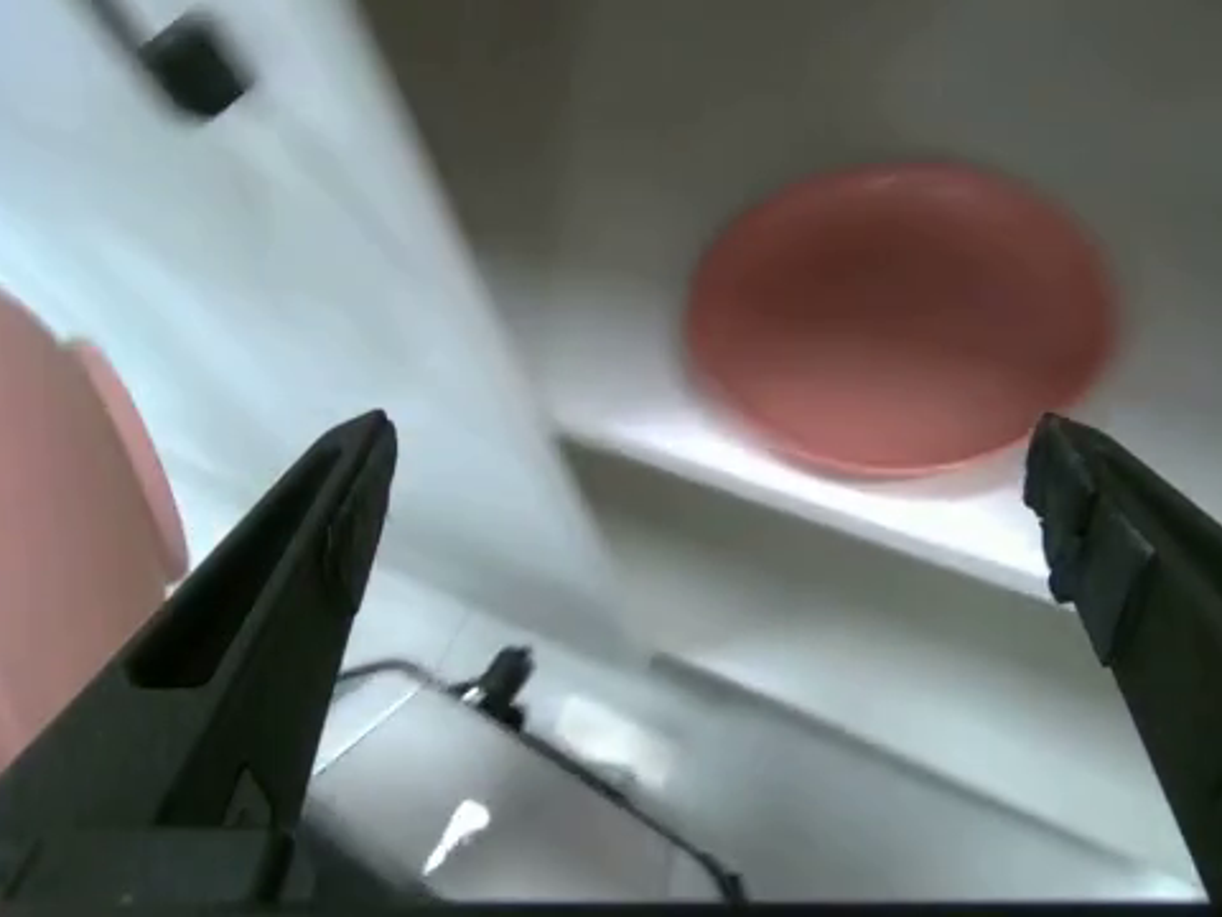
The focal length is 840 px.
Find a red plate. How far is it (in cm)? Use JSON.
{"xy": [905, 312], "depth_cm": 35.3}
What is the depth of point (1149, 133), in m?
0.379
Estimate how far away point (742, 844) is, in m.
0.619
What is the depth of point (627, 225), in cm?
40.4
